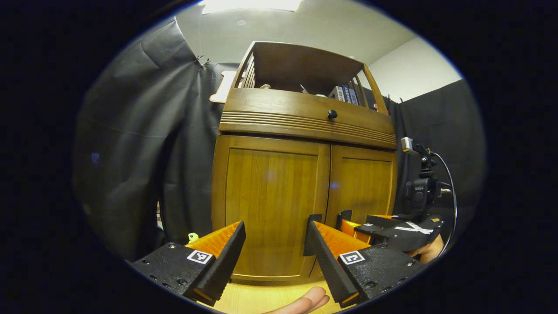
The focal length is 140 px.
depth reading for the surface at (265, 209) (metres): 0.296
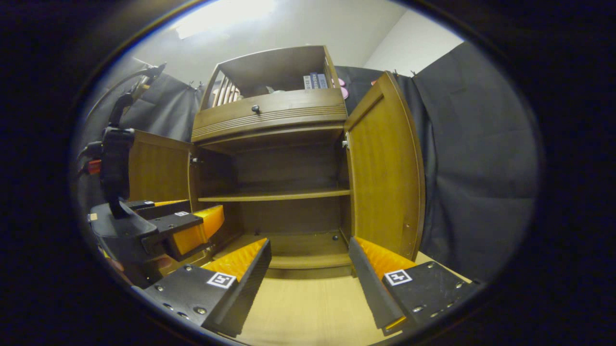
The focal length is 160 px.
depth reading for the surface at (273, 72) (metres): 0.731
